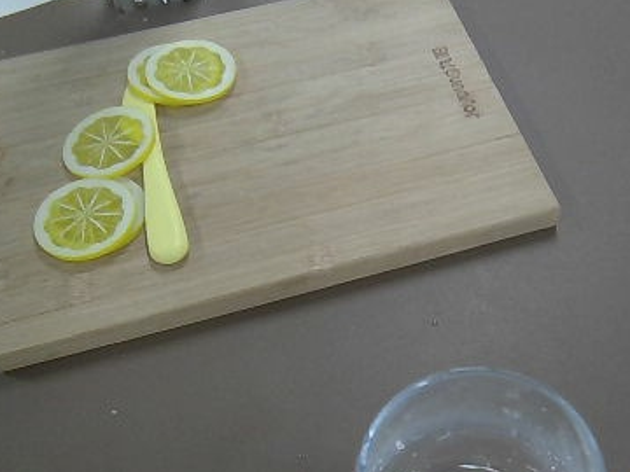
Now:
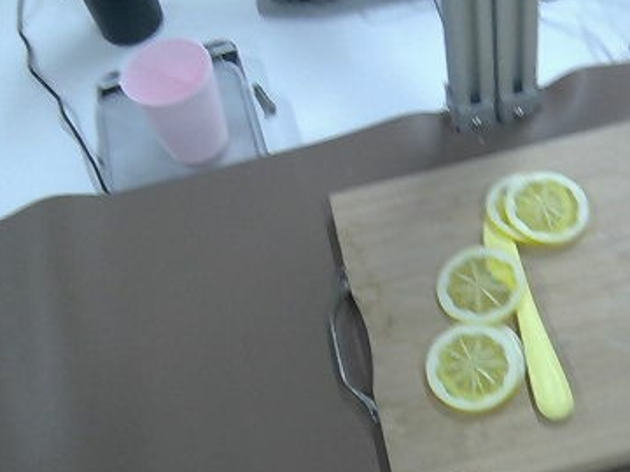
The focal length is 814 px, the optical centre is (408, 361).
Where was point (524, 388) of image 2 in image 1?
[140, 237]
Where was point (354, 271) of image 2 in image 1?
out of view
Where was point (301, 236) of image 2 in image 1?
out of view
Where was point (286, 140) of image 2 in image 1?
out of view
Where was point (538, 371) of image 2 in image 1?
[155, 219]
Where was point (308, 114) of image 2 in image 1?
hidden
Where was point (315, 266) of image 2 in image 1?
out of view
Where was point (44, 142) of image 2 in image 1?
out of view
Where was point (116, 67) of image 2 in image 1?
out of view
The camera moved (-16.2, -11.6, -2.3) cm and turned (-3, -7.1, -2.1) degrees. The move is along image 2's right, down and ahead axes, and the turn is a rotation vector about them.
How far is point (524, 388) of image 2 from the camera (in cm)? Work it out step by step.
In image 1: (140, 237)
Lens distortion: small
Corrected for the turn = (140, 237) rotated by (3, 7.1, 2.1) degrees = (251, 190)
Shift in x = 251 - 524 = -273 px
Pixels from centre = 251 - 408 = -157 px
Depth = (focal length × move right - pixels from centre × move ahead) / shift = (814 × (-16.2) - (-157) × (-2.3)) / (-273) = (-13186.8 - 361.1) / (-273) = -13547.9 / (-273) = 49.6 cm
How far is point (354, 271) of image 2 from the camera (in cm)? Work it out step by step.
In image 1: out of view, so can't triangulate
Estimated depth ≈ 55.6 cm
